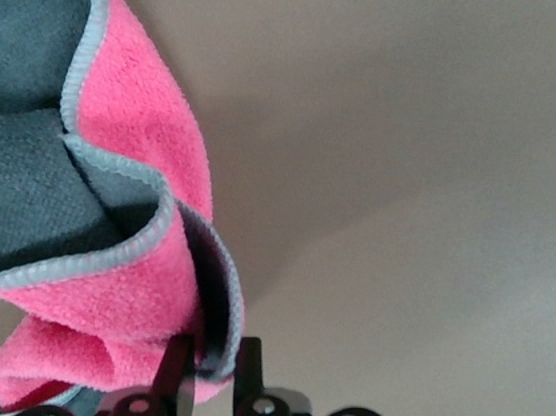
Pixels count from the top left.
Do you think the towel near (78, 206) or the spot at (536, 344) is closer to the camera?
towel near (78, 206)
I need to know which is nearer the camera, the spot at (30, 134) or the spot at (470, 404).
spot at (30, 134)
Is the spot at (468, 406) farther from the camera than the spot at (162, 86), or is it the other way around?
spot at (468, 406)
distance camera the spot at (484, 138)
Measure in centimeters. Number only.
23.8
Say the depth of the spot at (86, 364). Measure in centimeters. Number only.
18.0
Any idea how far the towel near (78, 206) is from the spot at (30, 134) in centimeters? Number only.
2.8
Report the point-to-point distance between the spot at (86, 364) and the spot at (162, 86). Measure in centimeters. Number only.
10.1
